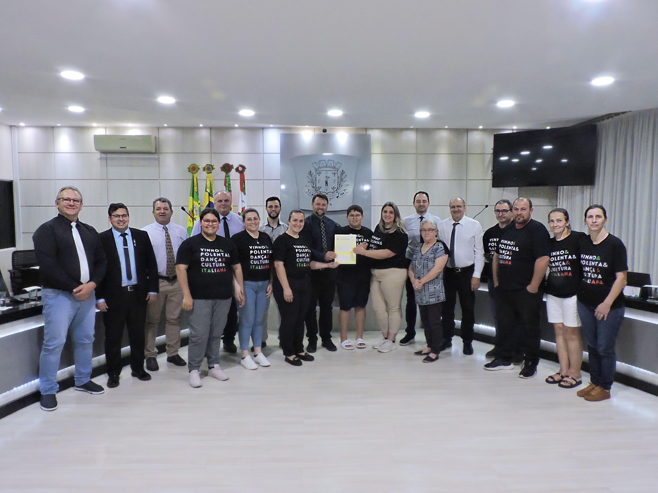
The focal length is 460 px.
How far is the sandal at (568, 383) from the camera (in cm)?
411.4
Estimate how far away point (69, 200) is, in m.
3.637
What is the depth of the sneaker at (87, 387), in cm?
407.1
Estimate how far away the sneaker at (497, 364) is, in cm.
451.5
